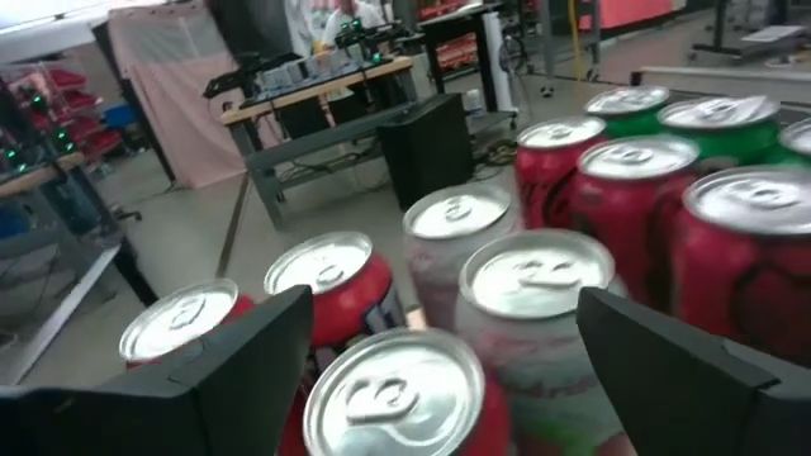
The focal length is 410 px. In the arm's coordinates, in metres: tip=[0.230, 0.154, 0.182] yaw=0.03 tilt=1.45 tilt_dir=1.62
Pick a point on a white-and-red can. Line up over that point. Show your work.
White-and-red can: pixel (465, 214)
Where the gripper would land: (461, 375)
Offset right in the picture ≈ 0.015 m
Offset up in the picture ≈ 0.100 m
Picture right, in the arm's axes = (cos(yaw), sin(yaw)) = (cos(0.03), sin(0.03)) = (1.000, 0.030)
Picture up, in the arm's axes = (-sin(yaw), cos(yaw)) = (-0.030, 1.000)
Move = offset right × picture right + offset up × picture up = 0.015 × (1.000, 0.030) + 0.100 × (-0.030, 1.000) = (0.012, 0.100) m
Target = tip + move = (0.230, 0.154) + (0.012, 0.100) = (0.242, 0.254) m
Distance to move = √(0.012² + 0.100²) = 0.101 m
Lined up already (within 0.02 m)? 0.101 ≥ 0.02, so no
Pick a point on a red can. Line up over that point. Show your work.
Red can: pixel (635, 176)
Where the gripper would land: (461, 375)
Offset right in the picture ≈ 0.096 m
Offset up in the picture ≈ 0.096 m
Picture right, in the arm's axes = (cos(yaw), sin(yaw)) = (cos(0.03), sin(0.03)) = (1.000, 0.030)
Picture up, in the arm's axes = (-sin(yaw), cos(yaw)) = (-0.030, 1.000)
Move = offset right × picture right + offset up × picture up = 0.096 × (1.000, 0.030) + 0.096 × (-0.030, 1.000) = (0.093, 0.099) m
Target = tip + move = (0.230, 0.154) + (0.093, 0.099) = (0.323, 0.253) m
Distance to move = √(0.093² + 0.099²) = 0.136 m
Lined up already (within 0.02 m)? 0.136 ≥ 0.02, so no
